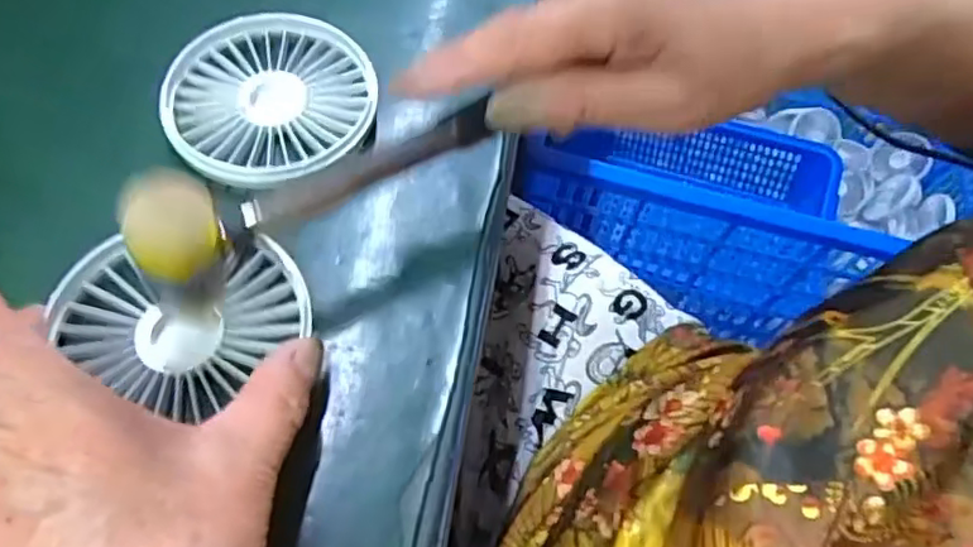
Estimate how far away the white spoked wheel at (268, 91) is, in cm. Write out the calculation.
Edge pixels: (158, 101), (377, 101)
Real size: about 9.4 cm
Apparent size = 377 - 158 = 219 px
Focal length: about 720 px
Distance from the camera = focal length * real size / apparent size = 720 * 9.4 / 219 = 30.9 cm
